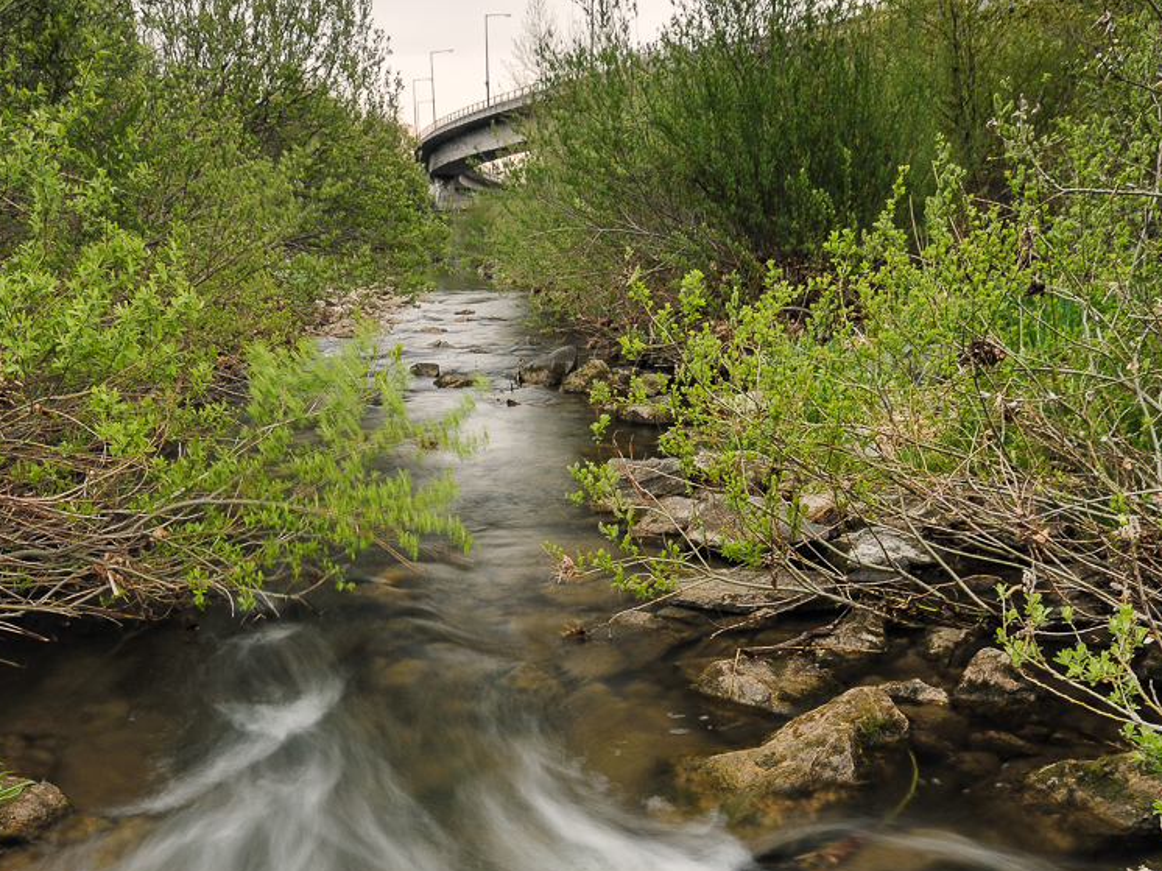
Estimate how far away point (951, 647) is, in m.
5.93
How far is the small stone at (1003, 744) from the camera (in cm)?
494.5
